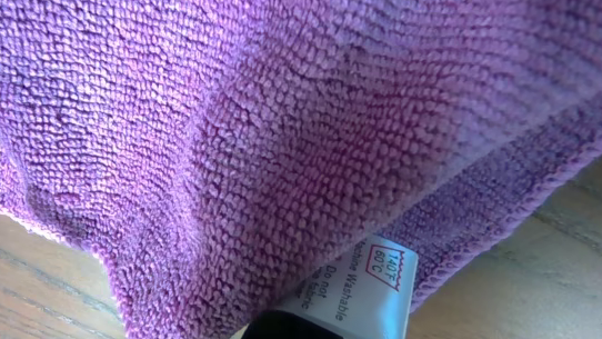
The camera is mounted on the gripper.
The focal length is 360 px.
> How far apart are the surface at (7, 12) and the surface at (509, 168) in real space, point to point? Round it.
The distance is about 0.11 meters.
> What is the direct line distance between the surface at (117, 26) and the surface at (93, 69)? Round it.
It's about 0.01 meters.
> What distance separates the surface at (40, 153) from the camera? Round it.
Looks like 0.08 meters.
